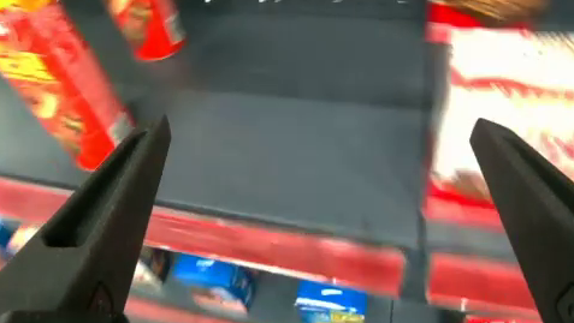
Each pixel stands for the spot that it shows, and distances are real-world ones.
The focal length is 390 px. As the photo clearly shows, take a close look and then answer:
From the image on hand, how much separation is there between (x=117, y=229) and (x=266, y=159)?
0.922 feet

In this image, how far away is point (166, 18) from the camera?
0.453 m

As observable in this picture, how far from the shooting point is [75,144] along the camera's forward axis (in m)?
0.347

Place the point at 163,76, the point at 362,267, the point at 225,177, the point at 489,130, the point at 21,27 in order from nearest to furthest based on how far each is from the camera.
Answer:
the point at 489,130 → the point at 21,27 → the point at 362,267 → the point at 225,177 → the point at 163,76

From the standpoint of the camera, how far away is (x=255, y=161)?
0.365 metres

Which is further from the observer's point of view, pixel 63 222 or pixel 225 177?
pixel 225 177

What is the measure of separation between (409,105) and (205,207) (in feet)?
0.704

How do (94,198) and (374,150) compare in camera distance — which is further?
(374,150)

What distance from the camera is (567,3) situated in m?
0.383

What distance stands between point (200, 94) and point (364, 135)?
18.6 centimetres

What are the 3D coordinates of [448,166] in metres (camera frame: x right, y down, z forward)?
(0.099, 0.003, 0.239)

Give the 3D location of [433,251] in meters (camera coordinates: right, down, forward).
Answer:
(0.107, 0.065, 0.287)

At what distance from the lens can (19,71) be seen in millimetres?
278

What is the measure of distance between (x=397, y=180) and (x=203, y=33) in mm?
312

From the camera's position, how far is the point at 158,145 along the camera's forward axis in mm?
112

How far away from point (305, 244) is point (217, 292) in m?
0.377

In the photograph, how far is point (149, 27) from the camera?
44.7 centimetres

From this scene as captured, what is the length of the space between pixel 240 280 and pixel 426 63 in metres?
0.437

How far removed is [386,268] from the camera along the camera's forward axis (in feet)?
0.978

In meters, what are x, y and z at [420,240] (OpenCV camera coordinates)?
(0.100, 0.059, 0.295)

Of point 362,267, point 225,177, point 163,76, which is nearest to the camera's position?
point 362,267

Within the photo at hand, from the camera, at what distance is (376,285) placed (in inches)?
12.29

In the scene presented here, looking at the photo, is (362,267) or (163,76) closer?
(362,267)
